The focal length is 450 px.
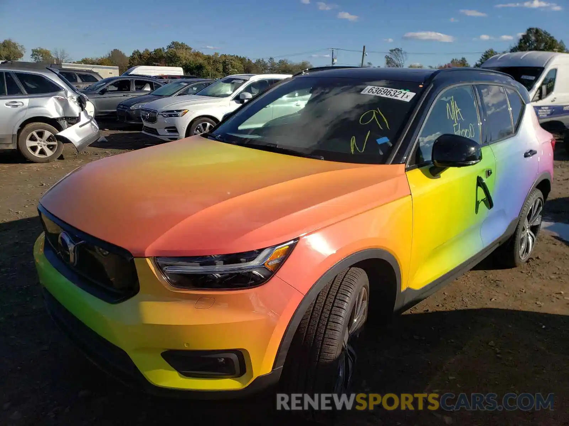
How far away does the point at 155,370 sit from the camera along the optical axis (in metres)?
1.84

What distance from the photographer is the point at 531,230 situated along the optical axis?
14.4 feet

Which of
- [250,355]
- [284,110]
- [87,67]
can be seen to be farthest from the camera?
[87,67]

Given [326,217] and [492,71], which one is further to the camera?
[492,71]

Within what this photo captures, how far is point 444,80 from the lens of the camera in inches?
120

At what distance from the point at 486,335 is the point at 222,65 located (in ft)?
193

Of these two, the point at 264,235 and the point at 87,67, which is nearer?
the point at 264,235

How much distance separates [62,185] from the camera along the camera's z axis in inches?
99.6

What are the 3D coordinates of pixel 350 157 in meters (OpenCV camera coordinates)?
(0.40, -0.33, 2.68)

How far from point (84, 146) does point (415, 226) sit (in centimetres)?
711

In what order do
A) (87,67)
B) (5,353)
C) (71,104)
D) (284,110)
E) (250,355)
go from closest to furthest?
(250,355) → (5,353) → (284,110) → (71,104) → (87,67)

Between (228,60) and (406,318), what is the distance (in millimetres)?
61064

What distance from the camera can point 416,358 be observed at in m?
2.88

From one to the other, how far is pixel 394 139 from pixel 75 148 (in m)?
6.91

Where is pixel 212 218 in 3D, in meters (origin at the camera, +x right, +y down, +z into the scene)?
(-0.31, 0.02, 1.94)

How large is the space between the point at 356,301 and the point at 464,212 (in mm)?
1189

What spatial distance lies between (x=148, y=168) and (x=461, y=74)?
2.32 metres

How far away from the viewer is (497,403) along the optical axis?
2.51 meters

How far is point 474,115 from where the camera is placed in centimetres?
329

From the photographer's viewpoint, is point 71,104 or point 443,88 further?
point 71,104

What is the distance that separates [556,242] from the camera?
500 cm

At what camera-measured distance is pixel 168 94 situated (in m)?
12.8

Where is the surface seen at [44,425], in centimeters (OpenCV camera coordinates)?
(-119, 106, 222)
